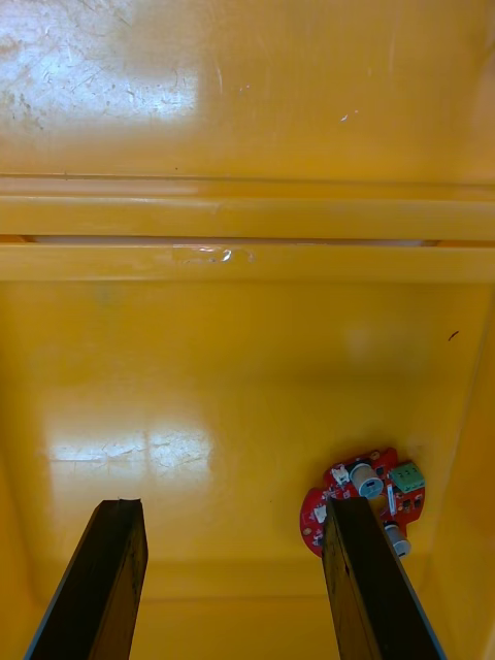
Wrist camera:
the depth at the point at (288, 22)? In centimeters, please.
18.3 cm or so.

Let me know the depth of the point at (261, 562). In centimeters, please.
Approximately 30.0 cm.

Tell which is farther away: the point at (266, 559) or the point at (151, 164).
Farther: the point at (266, 559)

Which is closest to the camera between the point at (356, 381) and the point at (226, 174)?
The point at (226, 174) is closer to the camera.

